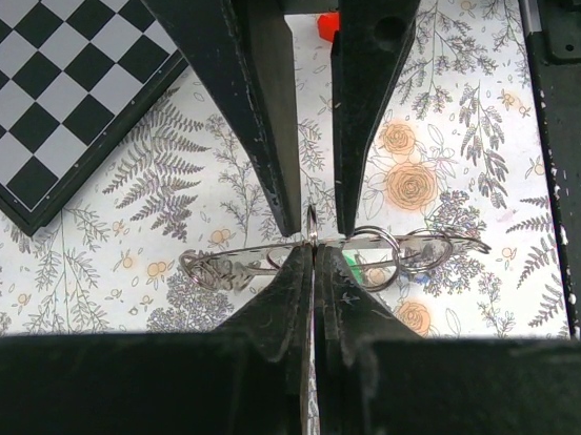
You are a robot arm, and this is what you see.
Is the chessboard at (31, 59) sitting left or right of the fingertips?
left
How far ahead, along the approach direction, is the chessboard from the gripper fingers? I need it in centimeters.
27.9 cm
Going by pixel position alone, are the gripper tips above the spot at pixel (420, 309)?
yes
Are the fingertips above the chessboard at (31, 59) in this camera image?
no
